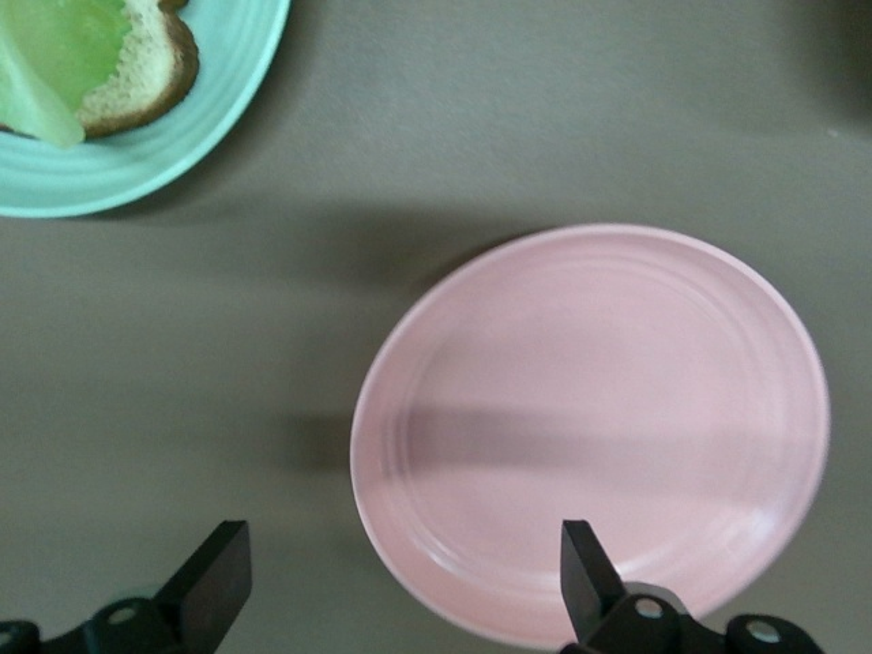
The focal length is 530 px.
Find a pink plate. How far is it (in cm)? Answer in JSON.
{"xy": [613, 375], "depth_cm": 22.6}
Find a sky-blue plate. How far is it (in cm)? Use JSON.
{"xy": [104, 173], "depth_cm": 19.4}
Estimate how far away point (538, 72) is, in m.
0.196
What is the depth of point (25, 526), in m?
0.248
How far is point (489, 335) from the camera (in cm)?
21.4
